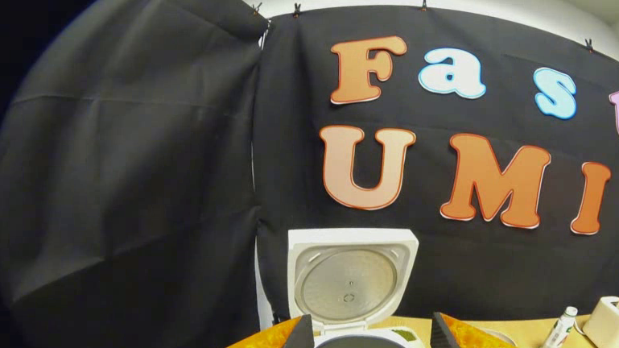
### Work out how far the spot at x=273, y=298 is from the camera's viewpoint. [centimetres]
105.5

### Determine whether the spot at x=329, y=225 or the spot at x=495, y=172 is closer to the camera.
spot at x=495, y=172

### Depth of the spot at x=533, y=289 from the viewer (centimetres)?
57.8

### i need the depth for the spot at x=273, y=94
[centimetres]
101.3

